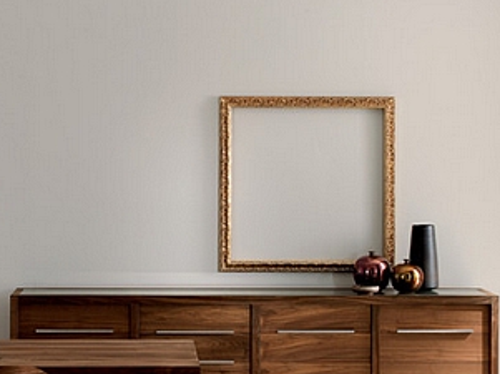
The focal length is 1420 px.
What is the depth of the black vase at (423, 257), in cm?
708.6
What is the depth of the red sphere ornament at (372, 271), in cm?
701.2
